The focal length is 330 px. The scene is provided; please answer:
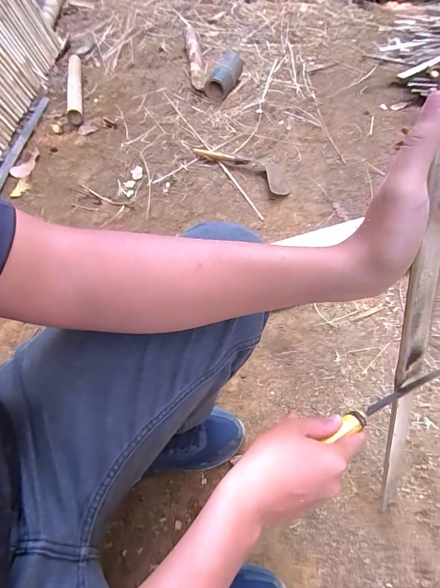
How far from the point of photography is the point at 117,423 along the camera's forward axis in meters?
0.343

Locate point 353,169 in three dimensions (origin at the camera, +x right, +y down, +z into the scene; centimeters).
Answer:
(48.2, -44.4, 116.6)

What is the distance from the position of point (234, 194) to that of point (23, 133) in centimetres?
96.7

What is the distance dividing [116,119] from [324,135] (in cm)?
86.9

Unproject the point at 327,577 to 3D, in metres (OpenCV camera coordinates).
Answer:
(0.180, 0.472, 0.519)

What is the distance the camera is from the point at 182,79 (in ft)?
5.240

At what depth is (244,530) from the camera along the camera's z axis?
9.70 inches

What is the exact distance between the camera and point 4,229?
0.261 meters

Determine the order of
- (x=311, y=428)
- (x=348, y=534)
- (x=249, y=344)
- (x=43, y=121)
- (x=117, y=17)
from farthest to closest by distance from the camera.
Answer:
(x=117, y=17)
(x=43, y=121)
(x=348, y=534)
(x=249, y=344)
(x=311, y=428)

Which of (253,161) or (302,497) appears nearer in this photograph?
(302,497)

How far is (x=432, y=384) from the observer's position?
2.259 feet

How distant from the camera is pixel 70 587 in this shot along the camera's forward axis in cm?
31.4

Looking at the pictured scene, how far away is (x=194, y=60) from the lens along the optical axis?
162.7cm

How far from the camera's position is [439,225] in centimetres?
26.4

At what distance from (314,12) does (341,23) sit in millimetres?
195

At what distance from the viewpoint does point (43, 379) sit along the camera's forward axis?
36.4 cm

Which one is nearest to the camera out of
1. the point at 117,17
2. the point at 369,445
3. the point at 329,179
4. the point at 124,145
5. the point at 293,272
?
the point at 293,272

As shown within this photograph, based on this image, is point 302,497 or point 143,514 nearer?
point 302,497

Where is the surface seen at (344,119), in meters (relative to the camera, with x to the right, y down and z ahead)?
(0.542, -0.750, 1.418)

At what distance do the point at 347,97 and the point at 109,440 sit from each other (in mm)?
1751

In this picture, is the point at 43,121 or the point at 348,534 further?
the point at 43,121

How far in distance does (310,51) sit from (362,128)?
0.688 metres

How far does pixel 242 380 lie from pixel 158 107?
1.298m
